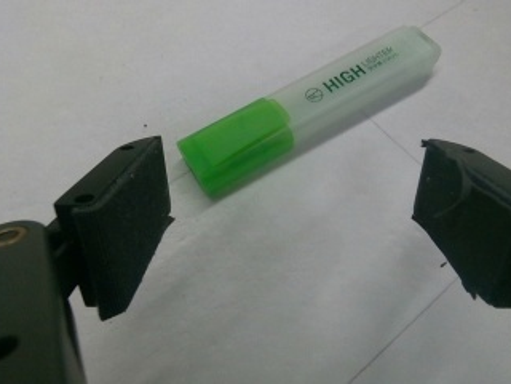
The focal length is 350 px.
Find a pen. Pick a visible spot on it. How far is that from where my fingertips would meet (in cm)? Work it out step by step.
Where the fingertips would meet: at (285, 177), depth ≈ 10.8 cm
Pen: at (307, 109), depth ≈ 13.6 cm
Ahead = object depth − fingertip depth = 13.6 − 10.8 = 2.8 cm
Right of the fingertips ≈ 1.0 cm
Down from the fingertips ≈ -2.8 cm
Distance = √(ahead² + right² + down²) = √(2.8² + 1.0² + (-2.8)²) = 4.1 cm
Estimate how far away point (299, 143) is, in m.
0.144
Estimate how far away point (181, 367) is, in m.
0.107
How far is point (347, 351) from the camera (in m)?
0.110
